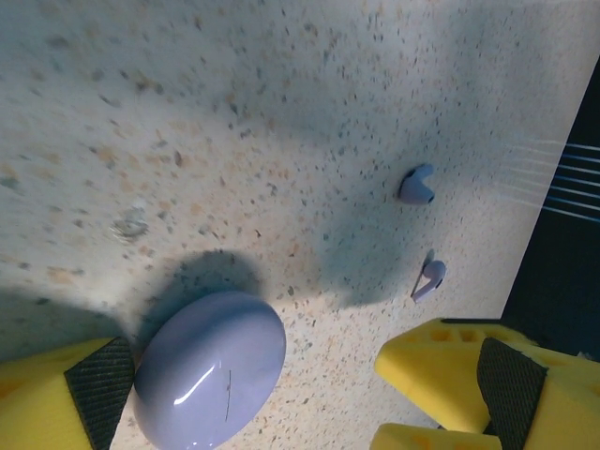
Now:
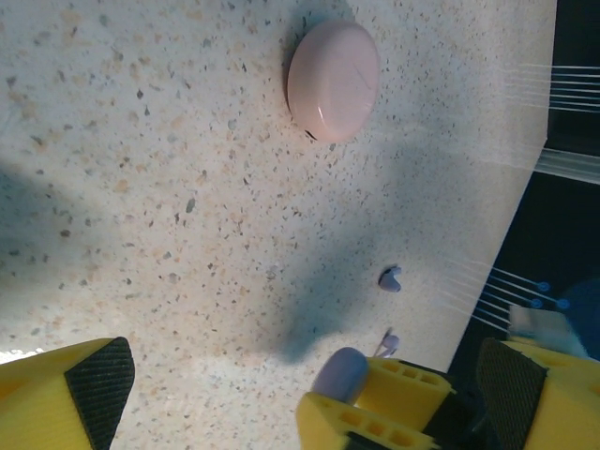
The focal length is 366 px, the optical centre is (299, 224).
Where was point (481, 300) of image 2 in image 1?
[553, 187]
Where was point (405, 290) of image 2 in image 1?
[446, 196]
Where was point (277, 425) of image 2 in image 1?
[269, 425]
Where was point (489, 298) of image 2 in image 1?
[565, 183]
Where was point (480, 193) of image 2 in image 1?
[548, 34]
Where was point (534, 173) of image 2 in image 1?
out of view
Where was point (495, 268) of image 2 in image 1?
[570, 144]
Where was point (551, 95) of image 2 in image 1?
out of view
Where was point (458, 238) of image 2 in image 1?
[519, 108]
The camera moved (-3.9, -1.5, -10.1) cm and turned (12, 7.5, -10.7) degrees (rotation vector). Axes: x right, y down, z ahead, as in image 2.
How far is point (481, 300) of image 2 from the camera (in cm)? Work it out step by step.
Match in image 1: (553, 187)
Lens distortion: small
With the camera's turn undone = (553, 187) rotated by (-12, -7.5, 10.7) degrees = (486, 304)
Disparity in x = 486 - 481 = 5 px, too small to triangulate
Estimated depth ≈ 76.5 cm
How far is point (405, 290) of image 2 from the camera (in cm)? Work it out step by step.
Match in image 1: (446, 196)
Lens distortion: small
With the camera's turn undone = (446, 196) rotated by (-12, -7.5, 10.7) degrees = (390, 295)
Disparity in x = 390 - 405 = -15 px
Pixels from centre = 390 - 299 = 91 px
Depth = (focal length × move right - pixels from centre × move ahead) / disparity = (366 × (-3.9) - 91 × (-10.1)) / (-15) = (-1427.4 - (-919.1)) / (-15) = -508.3 / (-15) = 33.9 cm
